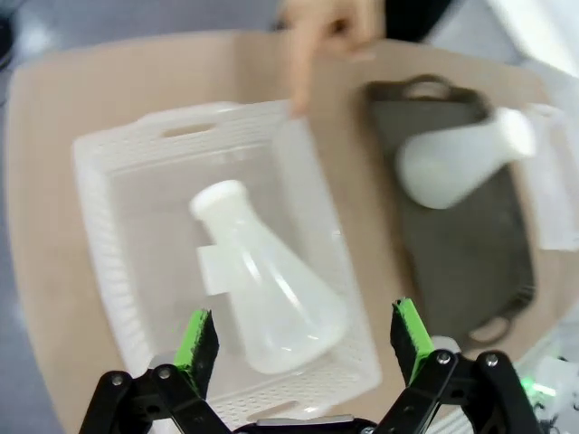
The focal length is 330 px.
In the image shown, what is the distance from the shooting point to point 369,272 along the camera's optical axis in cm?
38.1

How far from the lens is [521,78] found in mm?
611

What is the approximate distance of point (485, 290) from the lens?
44.1 centimetres

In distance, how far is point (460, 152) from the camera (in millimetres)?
327

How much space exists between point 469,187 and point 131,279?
1.287 feet

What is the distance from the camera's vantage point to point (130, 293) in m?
0.292

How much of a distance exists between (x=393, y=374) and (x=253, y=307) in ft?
0.753

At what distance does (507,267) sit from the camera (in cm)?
46.5

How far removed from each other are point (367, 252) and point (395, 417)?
0.322 meters

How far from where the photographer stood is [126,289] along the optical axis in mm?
284

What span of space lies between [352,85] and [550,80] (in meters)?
1.447

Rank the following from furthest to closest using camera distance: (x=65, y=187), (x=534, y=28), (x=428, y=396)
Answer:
(x=534, y=28)
(x=65, y=187)
(x=428, y=396)

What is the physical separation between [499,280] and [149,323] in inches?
20.07

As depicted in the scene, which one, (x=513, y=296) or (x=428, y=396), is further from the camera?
(x=513, y=296)

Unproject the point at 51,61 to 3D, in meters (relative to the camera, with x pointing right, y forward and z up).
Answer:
(-0.294, 0.293, 0.198)

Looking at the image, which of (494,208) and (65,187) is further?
(494,208)

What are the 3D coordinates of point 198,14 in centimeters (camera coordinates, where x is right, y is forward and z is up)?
(-41.9, 126.8, 95.5)

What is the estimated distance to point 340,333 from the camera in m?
0.266

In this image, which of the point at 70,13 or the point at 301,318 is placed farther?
the point at 70,13

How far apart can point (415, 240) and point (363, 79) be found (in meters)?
0.237

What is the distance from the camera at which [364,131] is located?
0.412 meters

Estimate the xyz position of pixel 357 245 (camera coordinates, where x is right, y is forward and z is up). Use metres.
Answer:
(0.081, 0.381, -0.028)

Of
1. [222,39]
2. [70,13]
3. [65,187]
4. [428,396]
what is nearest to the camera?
[428,396]
